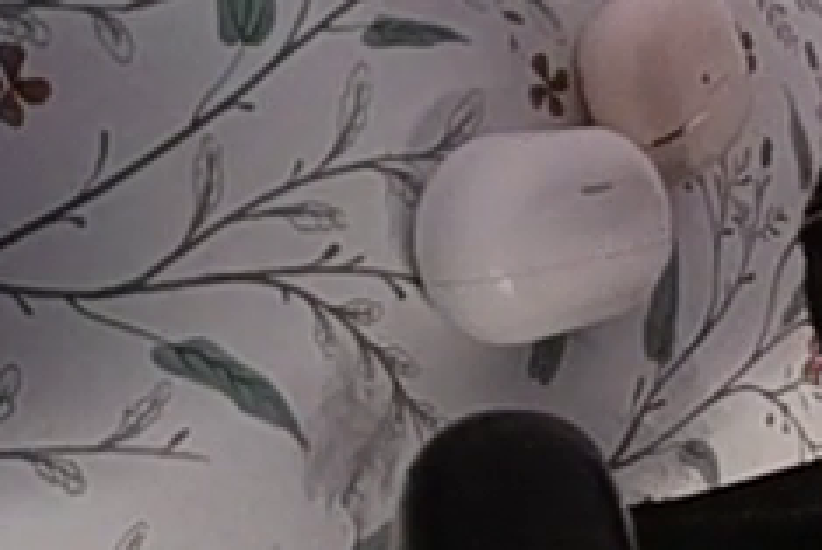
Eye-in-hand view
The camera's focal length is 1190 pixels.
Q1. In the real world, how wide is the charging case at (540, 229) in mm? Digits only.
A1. 38

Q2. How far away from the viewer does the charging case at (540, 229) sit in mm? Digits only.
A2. 211

